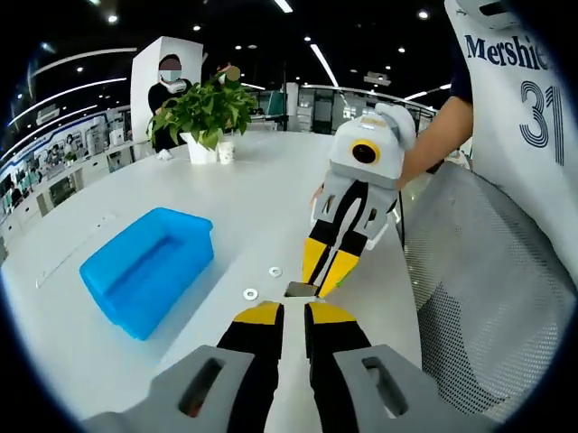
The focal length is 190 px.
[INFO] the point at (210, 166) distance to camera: 609 mm
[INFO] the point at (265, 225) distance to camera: 313 mm
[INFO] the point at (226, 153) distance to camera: 617 mm
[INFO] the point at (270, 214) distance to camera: 347 mm
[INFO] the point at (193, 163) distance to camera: 646 mm
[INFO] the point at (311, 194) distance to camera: 435 mm
